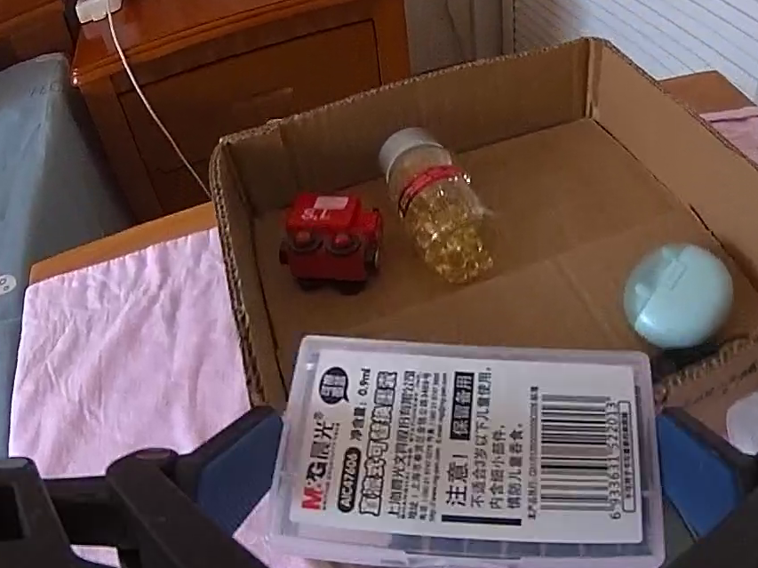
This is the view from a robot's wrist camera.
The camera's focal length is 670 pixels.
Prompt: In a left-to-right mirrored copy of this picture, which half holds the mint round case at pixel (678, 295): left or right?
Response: left

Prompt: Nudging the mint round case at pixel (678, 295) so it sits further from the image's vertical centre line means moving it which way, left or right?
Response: right

